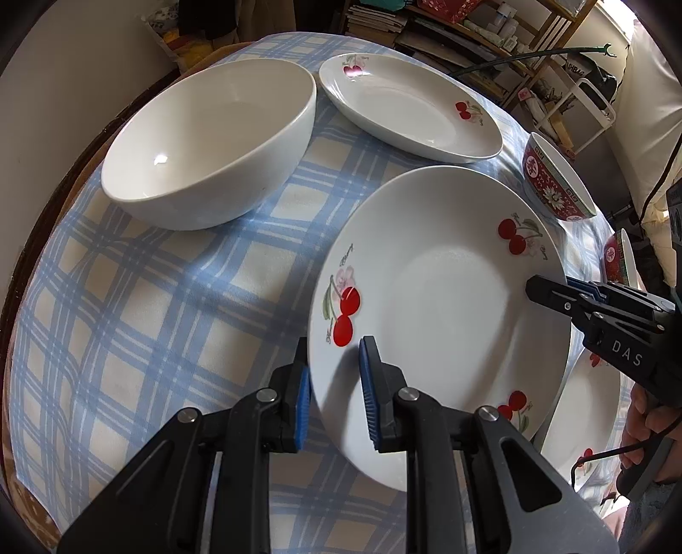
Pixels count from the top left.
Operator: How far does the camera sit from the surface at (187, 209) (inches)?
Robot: 3.9 inches
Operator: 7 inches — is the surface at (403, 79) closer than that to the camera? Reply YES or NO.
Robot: NO
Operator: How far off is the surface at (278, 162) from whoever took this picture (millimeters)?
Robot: 108 millimeters
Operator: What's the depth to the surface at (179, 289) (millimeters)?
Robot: 128 millimeters
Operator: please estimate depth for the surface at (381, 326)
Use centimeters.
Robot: 13.6 centimeters
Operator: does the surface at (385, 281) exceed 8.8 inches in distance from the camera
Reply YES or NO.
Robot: NO
